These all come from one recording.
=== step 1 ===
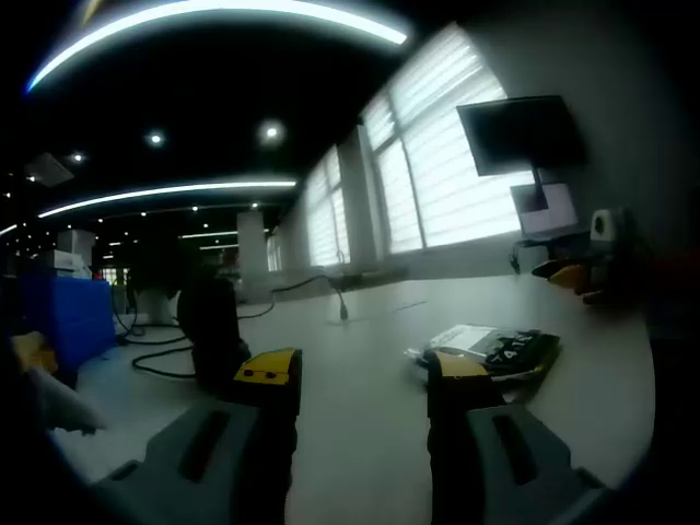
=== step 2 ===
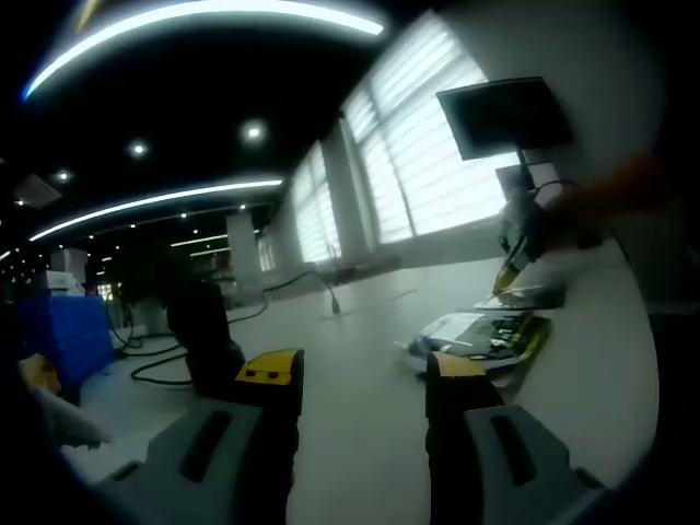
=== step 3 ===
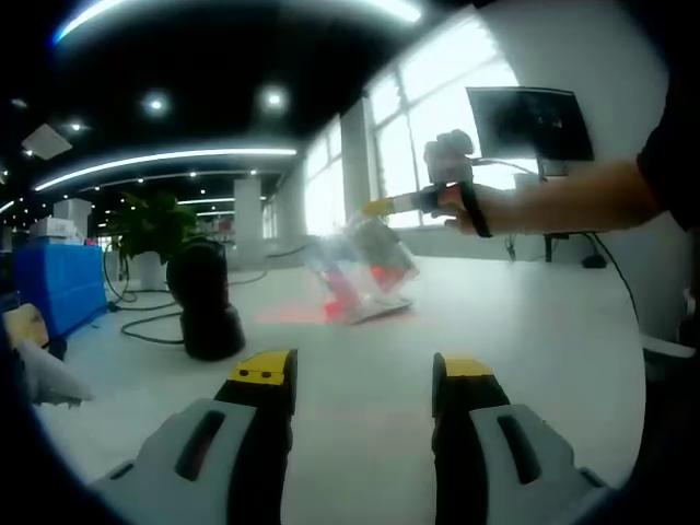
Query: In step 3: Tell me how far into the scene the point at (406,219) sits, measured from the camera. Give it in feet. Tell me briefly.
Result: Roughly 7.2 ft.
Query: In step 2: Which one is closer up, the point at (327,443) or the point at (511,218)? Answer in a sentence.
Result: It looks like the point at (327,443) is nearer.
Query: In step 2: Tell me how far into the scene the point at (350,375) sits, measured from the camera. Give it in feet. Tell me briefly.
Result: Around 1.0 ft.
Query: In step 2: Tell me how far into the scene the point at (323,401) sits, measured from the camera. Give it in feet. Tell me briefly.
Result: Somewhere near 0.8 ft.
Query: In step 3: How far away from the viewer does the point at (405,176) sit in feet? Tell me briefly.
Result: Estimated at 6.8 ft.
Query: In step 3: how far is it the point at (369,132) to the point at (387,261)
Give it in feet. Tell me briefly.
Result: Roughly 8.4 ft in a straight line.
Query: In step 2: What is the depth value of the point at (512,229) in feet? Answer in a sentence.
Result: I'd say 1.1 ft.
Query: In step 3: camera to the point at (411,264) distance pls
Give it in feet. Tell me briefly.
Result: 1.2 ft from the camera.
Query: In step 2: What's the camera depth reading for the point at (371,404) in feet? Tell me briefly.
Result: Somewhere near 0.7 ft.
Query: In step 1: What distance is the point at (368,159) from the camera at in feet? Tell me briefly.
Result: Somewhere near 8.4 ft.
